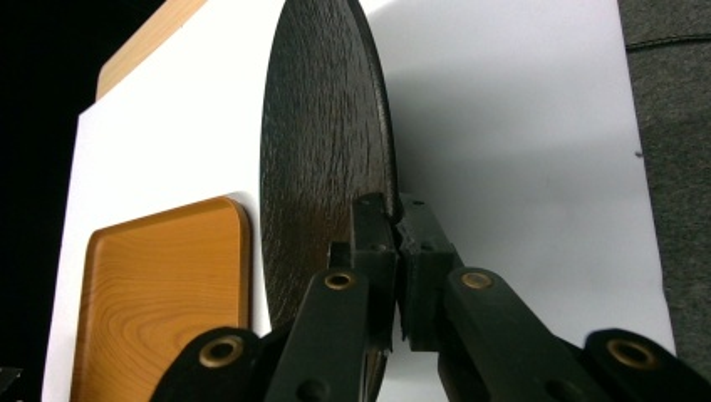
The distance between the lens and point [406, 54] is 8.4 inches.
Point [544, 154] sits 6.3 inches from the camera.
Of the two, point [342, 27] and point [255, 201], the one nearest the camera is point [342, 27].
The camera sees point [671, 226] at a depth of 24.2 inches.
